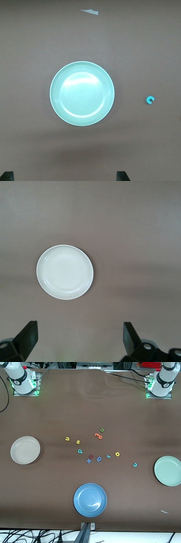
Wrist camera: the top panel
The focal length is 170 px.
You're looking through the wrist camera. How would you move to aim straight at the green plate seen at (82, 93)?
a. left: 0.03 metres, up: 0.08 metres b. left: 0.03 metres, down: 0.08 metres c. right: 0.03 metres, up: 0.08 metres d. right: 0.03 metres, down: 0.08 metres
c.
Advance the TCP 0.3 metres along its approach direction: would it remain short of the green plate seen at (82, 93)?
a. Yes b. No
a.
